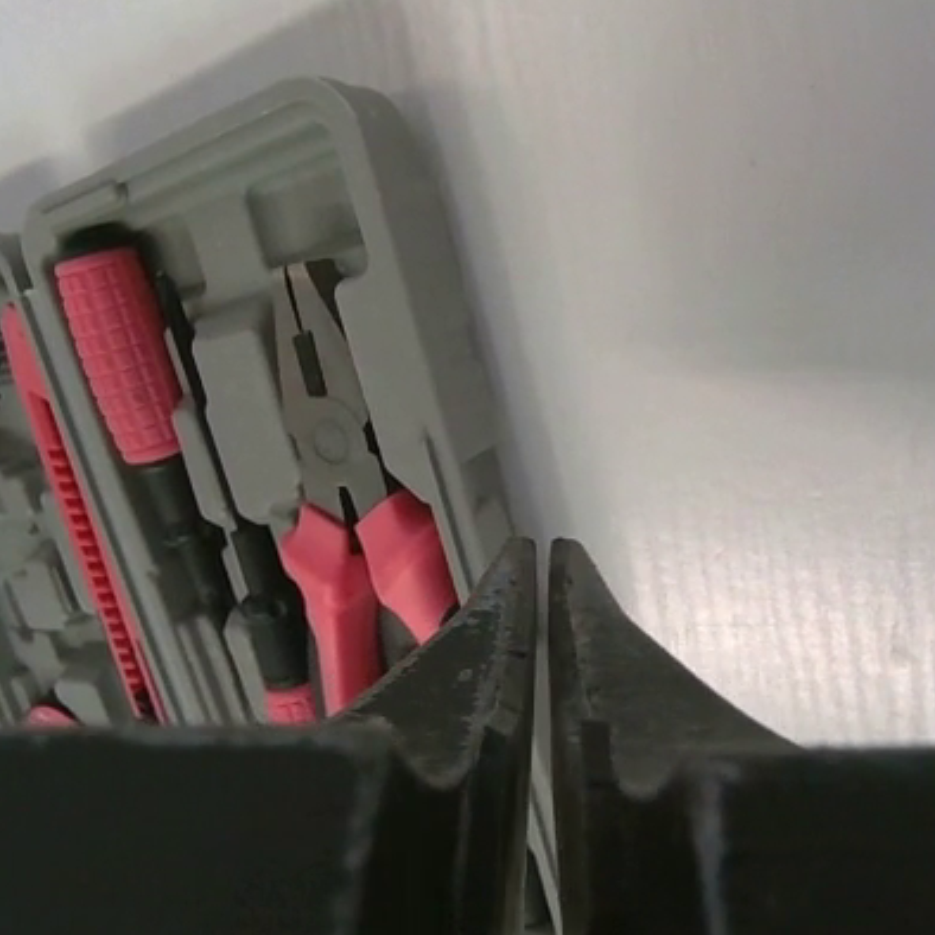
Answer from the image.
(1) Is the left half of the image free of the knurled red handle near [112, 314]?
Solution: no
(2) To centre the knurled red handle, which direction would be productive to pan, right or left?
Solution: left
